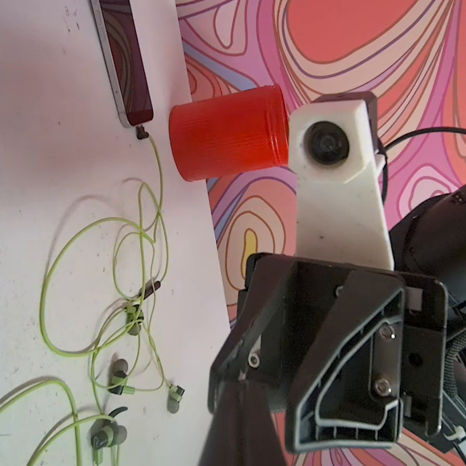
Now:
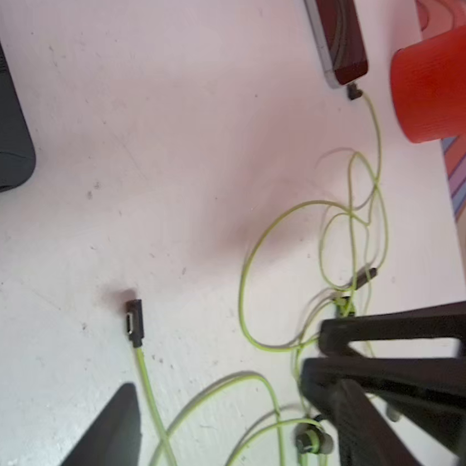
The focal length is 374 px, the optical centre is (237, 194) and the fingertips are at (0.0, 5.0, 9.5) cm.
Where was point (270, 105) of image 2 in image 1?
[71, 133]
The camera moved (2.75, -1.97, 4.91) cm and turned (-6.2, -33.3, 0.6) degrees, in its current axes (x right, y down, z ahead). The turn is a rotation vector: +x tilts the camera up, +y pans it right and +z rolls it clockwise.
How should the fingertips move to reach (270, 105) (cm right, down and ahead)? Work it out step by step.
In image 1: (71, 133)
Lens distortion: small
Without the rotation = (71, 133) rotated by (6.2, 33.3, -0.6) degrees = (297, 96)
Disparity in x = 297 − 270 = 27 px
Pixels from centre = 297 − 237 = 60 px
Depth = (focal length × move right − pixels from centre × move ahead) ÷ disparity = (374 × 2.75 − 60 × 4.91) ÷ 27 = (1028.5 − 294.6) ÷ 27 = 733.9 ÷ 27 = 27.2 cm
Right of the camera ≈ 2.4 cm
Down from the camera ≈ -6.0 cm
Offset = (right, down, depth) − fingertips = (2.4, -6.0, 27.2) − (0.0, 5.0, 9.5) = (2.4, -11.0, 17.7) cm
Would the fingertips close on that exact spot? no
